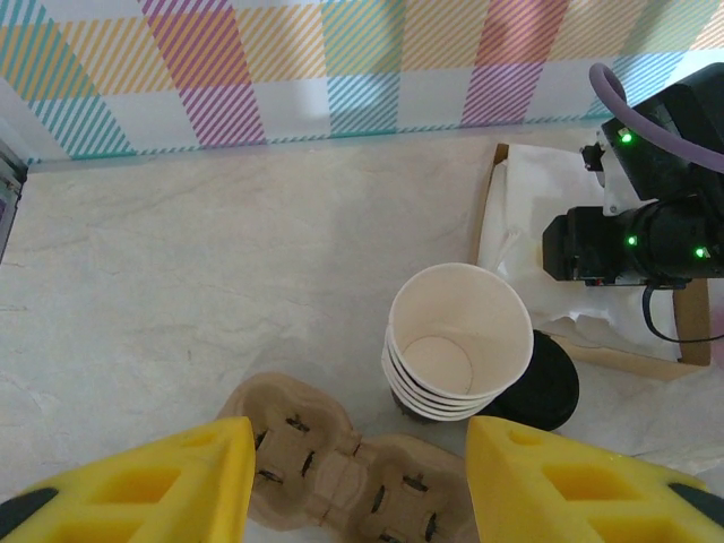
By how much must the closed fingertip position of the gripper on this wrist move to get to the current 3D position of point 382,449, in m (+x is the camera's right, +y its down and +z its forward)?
(0.021, 0.103, 0.254)

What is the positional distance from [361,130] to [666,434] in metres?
0.481

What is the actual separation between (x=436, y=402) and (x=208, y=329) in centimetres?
27.2

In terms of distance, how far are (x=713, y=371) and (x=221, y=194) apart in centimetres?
56.3

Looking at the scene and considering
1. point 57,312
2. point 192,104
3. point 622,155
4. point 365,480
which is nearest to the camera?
point 622,155

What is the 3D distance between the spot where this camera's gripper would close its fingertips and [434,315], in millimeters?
251

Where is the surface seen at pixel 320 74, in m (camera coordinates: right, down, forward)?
(-0.040, -0.231, 0.515)

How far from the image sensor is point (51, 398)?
0.430m

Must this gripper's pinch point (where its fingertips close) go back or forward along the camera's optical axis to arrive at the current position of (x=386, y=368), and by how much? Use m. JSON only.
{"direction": "forward", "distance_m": 0.223}

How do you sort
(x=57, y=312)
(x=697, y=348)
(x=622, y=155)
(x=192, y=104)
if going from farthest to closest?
(x=192, y=104), (x=57, y=312), (x=697, y=348), (x=622, y=155)

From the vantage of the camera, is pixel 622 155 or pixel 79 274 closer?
pixel 622 155

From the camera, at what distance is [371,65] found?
0.510 metres

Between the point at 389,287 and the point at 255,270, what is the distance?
0.490 feet

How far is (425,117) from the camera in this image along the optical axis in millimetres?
587

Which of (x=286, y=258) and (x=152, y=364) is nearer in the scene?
(x=152, y=364)

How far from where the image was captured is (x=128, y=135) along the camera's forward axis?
22.24 inches

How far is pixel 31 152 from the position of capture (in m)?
0.573

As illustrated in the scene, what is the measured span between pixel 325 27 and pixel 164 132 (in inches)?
9.78

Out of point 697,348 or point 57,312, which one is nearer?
point 697,348

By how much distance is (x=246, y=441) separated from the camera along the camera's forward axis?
0.287 ft

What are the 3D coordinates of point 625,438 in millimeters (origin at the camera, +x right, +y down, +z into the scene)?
(250, 153, 408)

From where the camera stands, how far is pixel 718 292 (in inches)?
18.69

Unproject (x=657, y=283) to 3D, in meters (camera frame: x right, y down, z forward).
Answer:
(0.224, 0.008, 0.327)

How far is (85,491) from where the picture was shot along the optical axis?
6.2 cm

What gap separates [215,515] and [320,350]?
38.3cm

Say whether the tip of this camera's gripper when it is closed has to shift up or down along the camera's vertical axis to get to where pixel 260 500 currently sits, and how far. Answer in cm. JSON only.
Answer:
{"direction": "down", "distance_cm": 13.5}

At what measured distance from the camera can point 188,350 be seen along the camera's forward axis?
0.451 m
